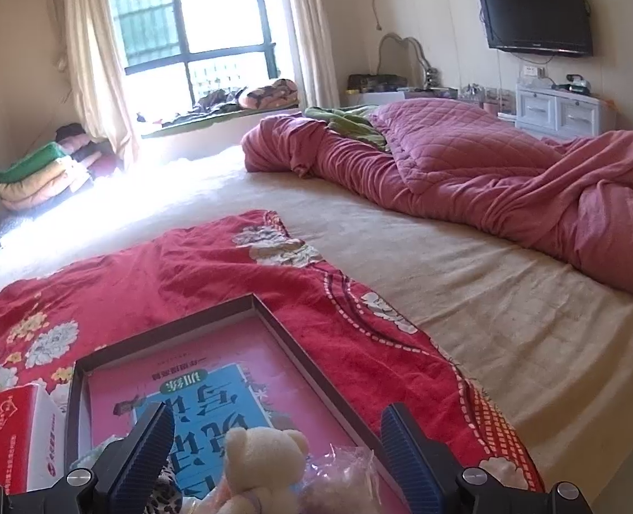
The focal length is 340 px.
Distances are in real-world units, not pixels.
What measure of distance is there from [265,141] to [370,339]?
0.886 m

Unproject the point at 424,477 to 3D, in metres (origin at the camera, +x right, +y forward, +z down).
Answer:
(0.029, 0.072, 0.054)

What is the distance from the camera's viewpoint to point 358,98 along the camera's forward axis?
9.651 feet

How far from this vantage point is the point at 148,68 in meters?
2.836

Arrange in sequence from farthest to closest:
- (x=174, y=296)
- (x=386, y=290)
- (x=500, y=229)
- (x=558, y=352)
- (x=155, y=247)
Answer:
(x=155, y=247) > (x=500, y=229) > (x=174, y=296) > (x=386, y=290) > (x=558, y=352)

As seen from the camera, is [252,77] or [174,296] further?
[252,77]

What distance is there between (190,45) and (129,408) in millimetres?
3747

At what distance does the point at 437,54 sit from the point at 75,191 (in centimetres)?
274.9

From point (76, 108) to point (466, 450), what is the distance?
2.953m

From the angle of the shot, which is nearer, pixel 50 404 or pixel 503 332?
pixel 50 404

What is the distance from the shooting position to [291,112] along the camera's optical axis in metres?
2.967

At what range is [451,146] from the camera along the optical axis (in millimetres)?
654

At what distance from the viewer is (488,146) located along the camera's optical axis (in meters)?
0.635

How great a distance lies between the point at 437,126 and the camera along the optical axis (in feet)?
2.664

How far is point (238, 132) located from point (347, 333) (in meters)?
2.827

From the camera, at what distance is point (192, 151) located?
2685 millimetres

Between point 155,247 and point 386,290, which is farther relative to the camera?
point 155,247

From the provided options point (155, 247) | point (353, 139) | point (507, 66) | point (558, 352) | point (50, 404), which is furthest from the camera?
point (507, 66)

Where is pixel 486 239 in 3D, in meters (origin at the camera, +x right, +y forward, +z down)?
(0.283, 0.527, -0.039)

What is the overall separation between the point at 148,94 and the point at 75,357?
11.171 feet

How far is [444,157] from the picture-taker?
25.37 inches

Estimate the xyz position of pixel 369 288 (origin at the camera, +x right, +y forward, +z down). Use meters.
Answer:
(0.062, 0.402, 0.036)

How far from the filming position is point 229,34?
3.075 meters
